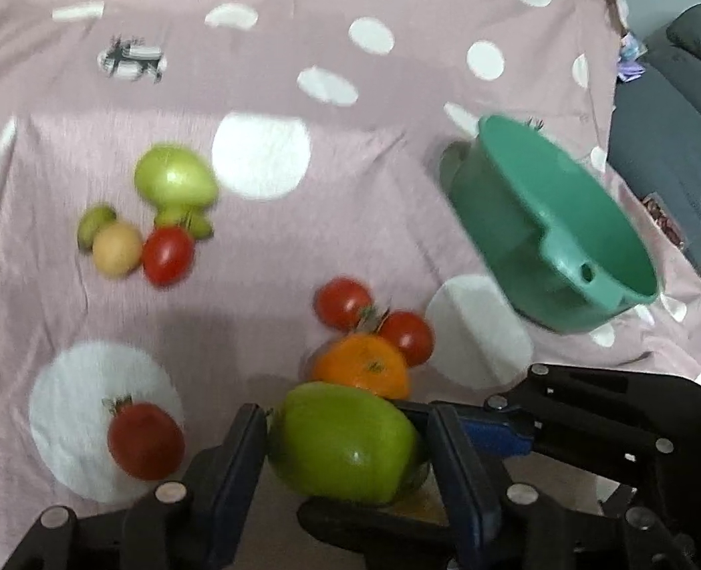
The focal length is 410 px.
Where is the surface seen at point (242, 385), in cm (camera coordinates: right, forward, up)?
(-4.8, 17.6, -4.5)

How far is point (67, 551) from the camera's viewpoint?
49mm

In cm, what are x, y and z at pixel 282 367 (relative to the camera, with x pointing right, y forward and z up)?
(-3.2, 18.9, -3.9)

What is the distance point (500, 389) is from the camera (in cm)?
20.6

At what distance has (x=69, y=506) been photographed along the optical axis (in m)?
0.11

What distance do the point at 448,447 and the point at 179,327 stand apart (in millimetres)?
137

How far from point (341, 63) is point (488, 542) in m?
0.49

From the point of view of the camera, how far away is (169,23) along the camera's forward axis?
0.37 metres

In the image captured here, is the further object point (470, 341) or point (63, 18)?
point (63, 18)

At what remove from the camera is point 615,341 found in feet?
1.09

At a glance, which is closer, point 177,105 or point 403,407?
point 403,407

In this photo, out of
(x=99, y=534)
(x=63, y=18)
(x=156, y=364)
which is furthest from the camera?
(x=63, y=18)

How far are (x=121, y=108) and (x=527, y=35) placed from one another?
25.54 inches

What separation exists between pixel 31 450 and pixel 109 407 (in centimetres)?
4.0

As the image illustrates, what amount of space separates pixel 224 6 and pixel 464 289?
47.3cm

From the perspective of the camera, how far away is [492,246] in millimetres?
267

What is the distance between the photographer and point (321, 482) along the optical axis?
102mm

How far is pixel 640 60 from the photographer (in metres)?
0.77

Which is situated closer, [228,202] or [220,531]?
[220,531]

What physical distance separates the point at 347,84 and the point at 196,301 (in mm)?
324

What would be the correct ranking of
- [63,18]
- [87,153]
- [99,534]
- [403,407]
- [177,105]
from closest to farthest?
[99,534] → [403,407] → [87,153] → [177,105] → [63,18]

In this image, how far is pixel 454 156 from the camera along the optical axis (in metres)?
0.36

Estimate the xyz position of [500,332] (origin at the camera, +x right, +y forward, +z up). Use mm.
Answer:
(86, 223, -26)
